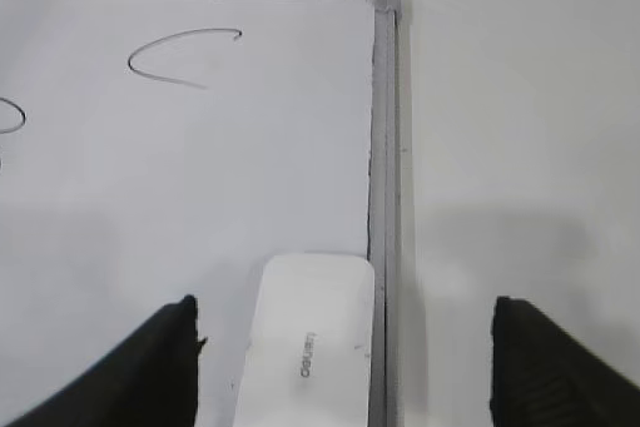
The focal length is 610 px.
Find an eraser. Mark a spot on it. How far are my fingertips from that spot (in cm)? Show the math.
Where the fingertips would meet: pixel (341, 341), depth ≈ 12.1 cm
Eraser: pixel (302, 385), depth ≈ 29.4 cm
Ahead = object depth - fingertip depth = 29.4 - 12.1 = 17.3 cm
Right of the fingertips ≈ -2.0 cm
Down from the fingertips ≈ 5.7 cm
Straight-line distance = sqrt(ahead^2 + right^2 + down^2) = sqrt(17.3^2 + (-2.0)^2 + 5.7^2) = 18.3 cm
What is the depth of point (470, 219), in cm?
40.4
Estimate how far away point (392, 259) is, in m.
0.38
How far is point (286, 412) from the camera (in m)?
0.29
